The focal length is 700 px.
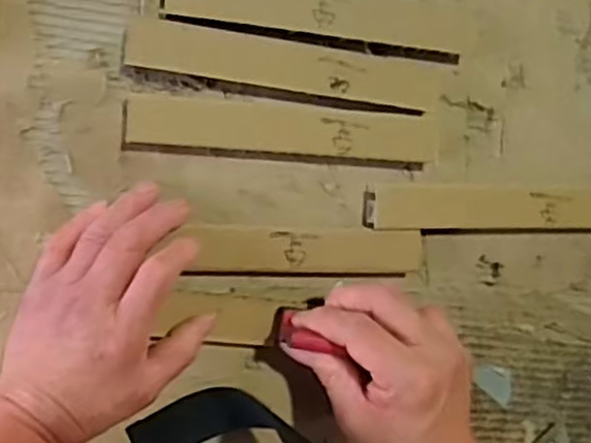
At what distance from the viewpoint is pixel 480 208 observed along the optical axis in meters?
0.476

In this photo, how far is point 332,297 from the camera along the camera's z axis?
426mm

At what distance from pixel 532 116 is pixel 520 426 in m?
0.217

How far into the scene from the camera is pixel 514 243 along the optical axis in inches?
19.63

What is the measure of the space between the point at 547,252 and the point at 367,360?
0.183 m

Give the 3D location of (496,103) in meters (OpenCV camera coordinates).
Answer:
(0.136, -0.080, 0.487)

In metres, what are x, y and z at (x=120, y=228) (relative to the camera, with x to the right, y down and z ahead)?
(-0.101, 0.004, 0.399)

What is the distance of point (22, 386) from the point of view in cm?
39.2

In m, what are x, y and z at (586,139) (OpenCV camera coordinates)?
(0.203, -0.057, 0.506)

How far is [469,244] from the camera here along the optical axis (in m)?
0.494

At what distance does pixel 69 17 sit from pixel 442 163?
0.259m

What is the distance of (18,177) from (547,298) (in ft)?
1.199

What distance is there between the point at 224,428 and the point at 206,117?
194 millimetres

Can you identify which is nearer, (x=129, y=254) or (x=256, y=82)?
(x=129, y=254)

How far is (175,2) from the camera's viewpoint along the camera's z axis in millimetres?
427

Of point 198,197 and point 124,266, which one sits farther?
point 198,197

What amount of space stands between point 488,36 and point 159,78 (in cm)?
22.3

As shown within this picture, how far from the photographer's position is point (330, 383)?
42.0 cm

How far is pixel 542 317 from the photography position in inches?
20.04

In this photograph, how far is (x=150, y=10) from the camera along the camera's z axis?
1.396ft

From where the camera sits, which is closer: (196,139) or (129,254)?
(129,254)
